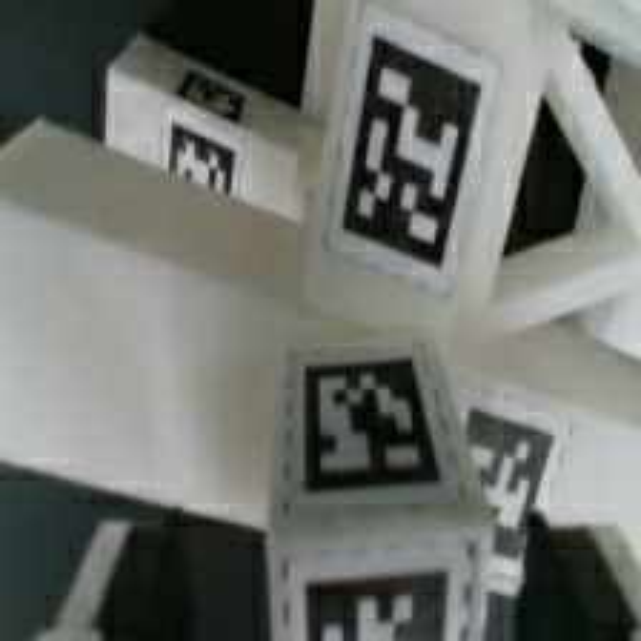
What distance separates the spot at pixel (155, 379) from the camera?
9.5 cm
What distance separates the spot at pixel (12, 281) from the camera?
8.8 cm
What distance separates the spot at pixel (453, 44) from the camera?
8.3 cm
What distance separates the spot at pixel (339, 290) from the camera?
9.4 cm
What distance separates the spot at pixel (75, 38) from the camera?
17.0 cm
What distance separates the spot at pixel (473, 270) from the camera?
9.6 cm
